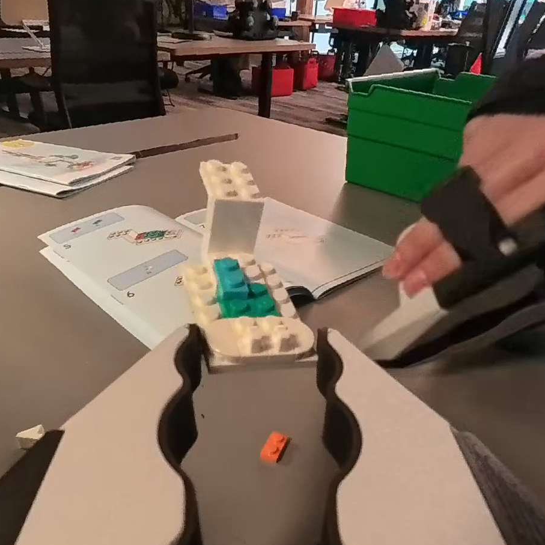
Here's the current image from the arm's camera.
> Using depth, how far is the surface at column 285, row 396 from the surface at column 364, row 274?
Roughly 16.2 centimetres in a straight line.
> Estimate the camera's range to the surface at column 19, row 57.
Around 226.9 centimetres.
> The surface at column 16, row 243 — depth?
Estimated at 40.3 centimetres.
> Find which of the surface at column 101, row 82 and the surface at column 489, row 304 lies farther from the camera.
The surface at column 101, row 82 is deeper.
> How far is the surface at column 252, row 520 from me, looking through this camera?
Its depth is about 18.3 centimetres.
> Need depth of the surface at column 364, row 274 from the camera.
I'd estimate 38.8 centimetres.
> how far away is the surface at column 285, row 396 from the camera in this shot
It's 25.4 centimetres away.
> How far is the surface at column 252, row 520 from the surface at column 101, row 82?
Roughly 230.9 centimetres in a straight line.
